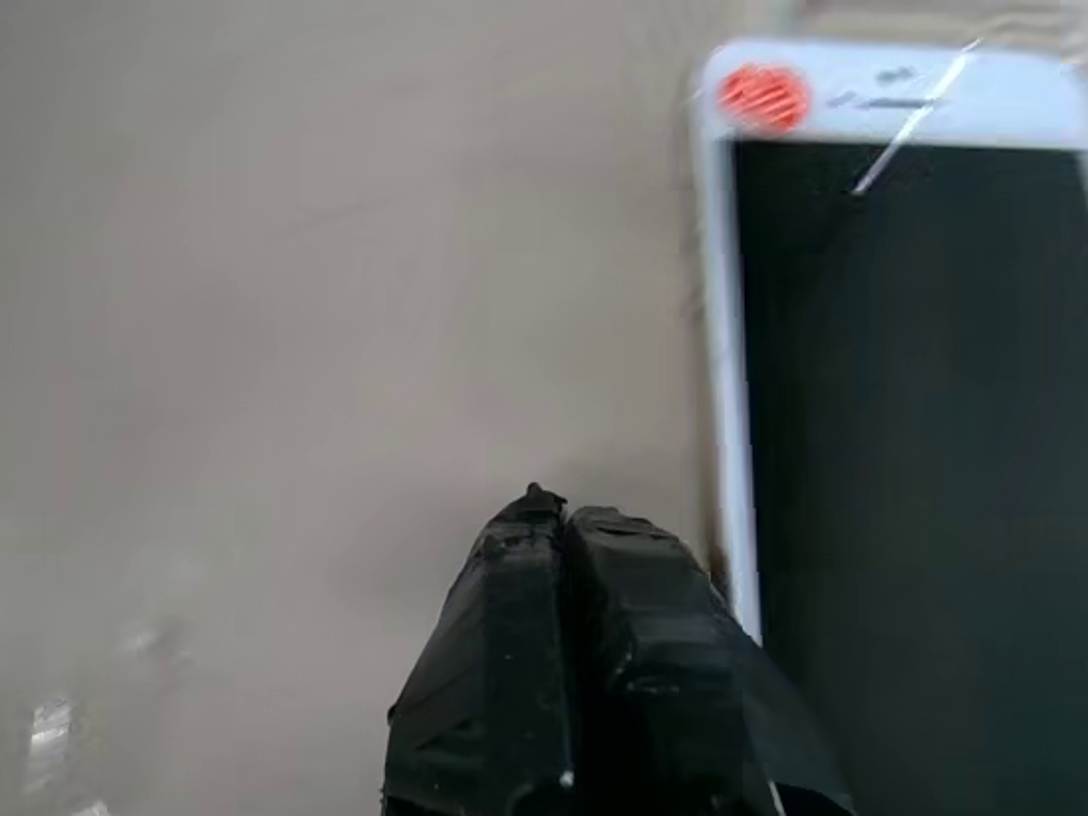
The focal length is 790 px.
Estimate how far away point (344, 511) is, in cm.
10.5
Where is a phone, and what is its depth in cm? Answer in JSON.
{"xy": [842, 163], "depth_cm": 11.9}
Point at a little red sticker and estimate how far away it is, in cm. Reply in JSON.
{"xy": [769, 98], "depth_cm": 12.2}
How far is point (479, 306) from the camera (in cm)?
11.4
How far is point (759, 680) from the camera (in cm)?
6.1
